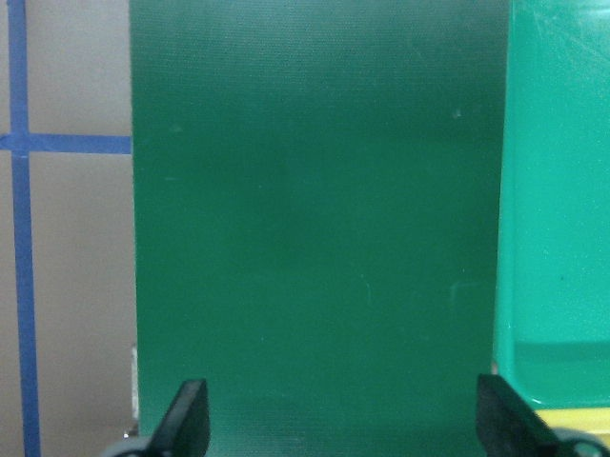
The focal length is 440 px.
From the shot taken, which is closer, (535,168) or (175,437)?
(175,437)

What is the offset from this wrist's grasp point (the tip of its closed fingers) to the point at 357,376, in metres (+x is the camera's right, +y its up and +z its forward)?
(0.009, -0.004, 0.027)

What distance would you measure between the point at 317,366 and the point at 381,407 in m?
0.033

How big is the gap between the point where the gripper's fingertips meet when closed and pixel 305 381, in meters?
0.031

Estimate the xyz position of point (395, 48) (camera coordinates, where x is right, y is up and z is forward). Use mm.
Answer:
(34, 71, 176)

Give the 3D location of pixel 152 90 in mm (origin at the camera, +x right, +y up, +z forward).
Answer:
(-63, 54, 177)

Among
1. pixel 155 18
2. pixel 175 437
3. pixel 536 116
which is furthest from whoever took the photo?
pixel 536 116

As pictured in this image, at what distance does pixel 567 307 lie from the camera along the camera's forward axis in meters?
0.254

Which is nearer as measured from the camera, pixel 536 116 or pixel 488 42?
pixel 488 42

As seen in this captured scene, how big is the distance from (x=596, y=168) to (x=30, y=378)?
34.9 cm

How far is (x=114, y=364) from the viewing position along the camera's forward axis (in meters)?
0.259

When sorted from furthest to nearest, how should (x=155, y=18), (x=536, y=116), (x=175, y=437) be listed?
(x=536, y=116), (x=155, y=18), (x=175, y=437)

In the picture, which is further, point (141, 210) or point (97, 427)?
point (97, 427)

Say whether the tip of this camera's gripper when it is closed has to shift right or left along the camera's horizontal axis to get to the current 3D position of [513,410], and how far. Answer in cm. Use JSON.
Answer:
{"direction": "right", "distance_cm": 4.5}

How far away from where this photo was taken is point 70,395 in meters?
0.260

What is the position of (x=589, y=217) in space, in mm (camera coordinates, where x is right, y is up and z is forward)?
(158, 5, 249)

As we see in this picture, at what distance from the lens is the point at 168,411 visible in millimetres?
124

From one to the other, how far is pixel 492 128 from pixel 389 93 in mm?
44

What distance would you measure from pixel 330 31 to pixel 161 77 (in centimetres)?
7.0

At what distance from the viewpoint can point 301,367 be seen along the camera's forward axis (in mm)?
187

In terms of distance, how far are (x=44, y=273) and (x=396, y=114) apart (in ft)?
0.710

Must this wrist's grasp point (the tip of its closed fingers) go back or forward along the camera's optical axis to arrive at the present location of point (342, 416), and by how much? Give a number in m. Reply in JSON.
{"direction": "forward", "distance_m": 0.029}

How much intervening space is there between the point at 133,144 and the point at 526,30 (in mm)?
213

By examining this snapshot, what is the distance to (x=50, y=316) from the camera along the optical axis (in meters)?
0.256

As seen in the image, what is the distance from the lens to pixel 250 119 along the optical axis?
0.179 m

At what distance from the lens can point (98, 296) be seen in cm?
25.5

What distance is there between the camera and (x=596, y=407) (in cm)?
23.3
